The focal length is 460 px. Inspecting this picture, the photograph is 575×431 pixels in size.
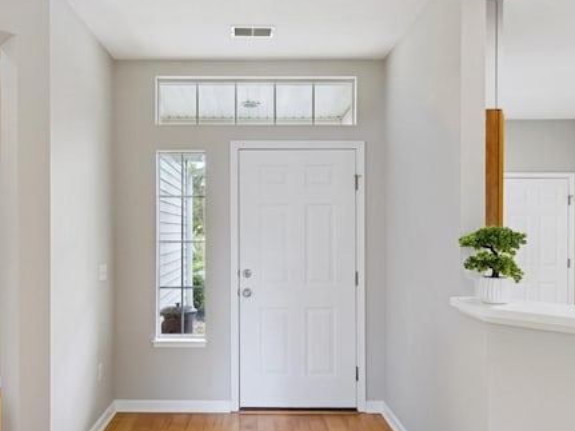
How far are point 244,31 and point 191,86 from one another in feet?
2.53

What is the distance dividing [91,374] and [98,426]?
41 cm

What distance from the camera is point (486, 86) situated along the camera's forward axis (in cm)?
245

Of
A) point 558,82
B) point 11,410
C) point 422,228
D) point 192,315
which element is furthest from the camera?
point 558,82

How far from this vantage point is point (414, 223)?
2.96m

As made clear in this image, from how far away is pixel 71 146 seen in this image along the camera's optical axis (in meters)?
2.62

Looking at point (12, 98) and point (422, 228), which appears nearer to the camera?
point (12, 98)

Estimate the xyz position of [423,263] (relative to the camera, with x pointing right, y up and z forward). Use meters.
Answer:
(0.79, -0.28, 2.78)

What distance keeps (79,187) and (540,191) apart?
15.9ft

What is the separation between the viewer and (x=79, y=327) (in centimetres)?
270

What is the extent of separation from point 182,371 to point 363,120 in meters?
2.38

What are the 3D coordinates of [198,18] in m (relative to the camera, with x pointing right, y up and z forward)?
(-0.55, 1.21, 2.83)

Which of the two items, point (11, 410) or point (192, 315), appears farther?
point (192, 315)

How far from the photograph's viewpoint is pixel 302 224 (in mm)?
3580

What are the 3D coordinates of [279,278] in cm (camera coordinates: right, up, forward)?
(-7, -48, 355)

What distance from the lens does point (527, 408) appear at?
1959 mm

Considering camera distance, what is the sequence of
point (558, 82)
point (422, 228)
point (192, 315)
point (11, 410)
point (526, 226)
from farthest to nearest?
point (526, 226), point (558, 82), point (192, 315), point (422, 228), point (11, 410)

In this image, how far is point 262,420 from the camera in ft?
10.9

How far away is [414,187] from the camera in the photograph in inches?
117

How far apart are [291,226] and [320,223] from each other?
8.9 inches

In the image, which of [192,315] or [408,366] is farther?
[192,315]

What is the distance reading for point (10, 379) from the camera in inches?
85.6

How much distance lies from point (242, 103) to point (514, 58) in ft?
6.79
